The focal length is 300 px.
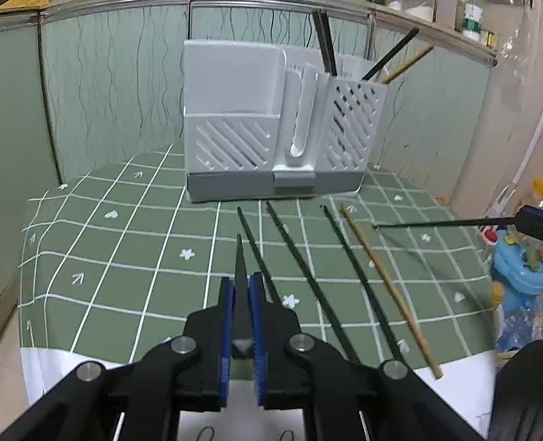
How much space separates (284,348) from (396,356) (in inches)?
7.57

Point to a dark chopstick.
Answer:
[238, 260]

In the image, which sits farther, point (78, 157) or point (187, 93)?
point (78, 157)

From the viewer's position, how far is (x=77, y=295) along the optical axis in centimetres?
21.7

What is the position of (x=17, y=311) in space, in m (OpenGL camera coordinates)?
(-0.709, -0.270, -0.599)

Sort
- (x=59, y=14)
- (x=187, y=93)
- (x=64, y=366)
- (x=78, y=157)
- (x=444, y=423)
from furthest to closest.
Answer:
1. (x=78, y=157)
2. (x=59, y=14)
3. (x=187, y=93)
4. (x=64, y=366)
5. (x=444, y=423)

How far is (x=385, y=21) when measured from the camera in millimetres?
602

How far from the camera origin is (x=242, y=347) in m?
0.10

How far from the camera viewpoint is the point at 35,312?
20.4cm

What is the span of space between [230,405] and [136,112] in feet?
2.52

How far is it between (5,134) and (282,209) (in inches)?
28.47

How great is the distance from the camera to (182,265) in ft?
0.89

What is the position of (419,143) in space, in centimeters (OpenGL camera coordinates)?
(44.8, 22.4, -80.3)

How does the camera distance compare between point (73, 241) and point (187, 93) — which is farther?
point (187, 93)

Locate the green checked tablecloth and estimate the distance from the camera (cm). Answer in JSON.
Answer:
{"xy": [140, 260], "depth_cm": 26.5}

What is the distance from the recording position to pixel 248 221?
1.112ft

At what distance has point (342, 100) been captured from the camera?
0.32 meters

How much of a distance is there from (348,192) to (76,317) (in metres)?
0.36

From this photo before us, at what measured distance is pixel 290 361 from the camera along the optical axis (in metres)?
0.07

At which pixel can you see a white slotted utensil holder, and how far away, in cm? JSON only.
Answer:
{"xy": [277, 128], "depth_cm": 32.5}
